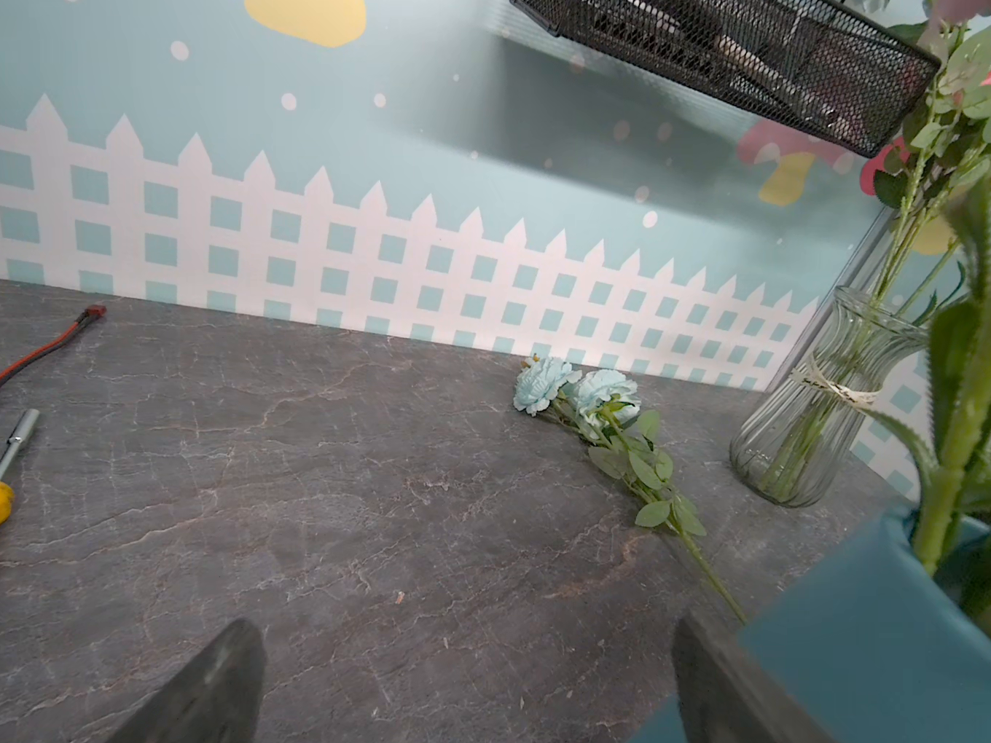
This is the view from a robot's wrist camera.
### Quick check: is the hand left or right of the blue vase at column 952, row 724 in the frame?
Left.

### Which vertical image direction should the gripper follow to line up with the blue vase at column 952, row 724?
Down.

